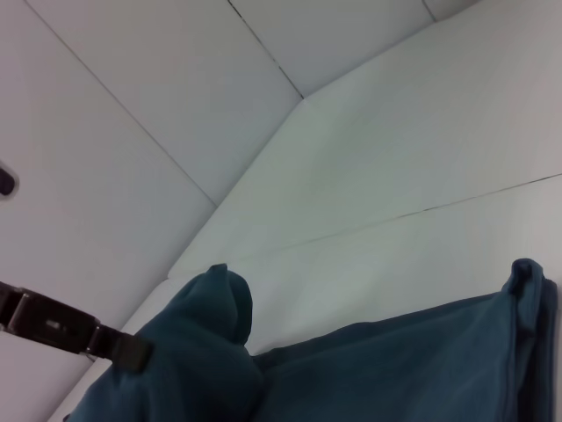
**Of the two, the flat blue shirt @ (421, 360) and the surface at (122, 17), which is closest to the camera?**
flat blue shirt @ (421, 360)

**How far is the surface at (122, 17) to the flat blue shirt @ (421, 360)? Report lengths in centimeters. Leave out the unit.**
90.5

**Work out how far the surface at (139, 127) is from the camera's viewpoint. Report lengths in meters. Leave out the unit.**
1.019

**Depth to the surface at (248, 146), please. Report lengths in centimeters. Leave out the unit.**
118.0

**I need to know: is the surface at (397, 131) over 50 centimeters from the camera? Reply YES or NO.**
YES.

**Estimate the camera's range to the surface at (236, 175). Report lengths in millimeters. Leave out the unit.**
1149

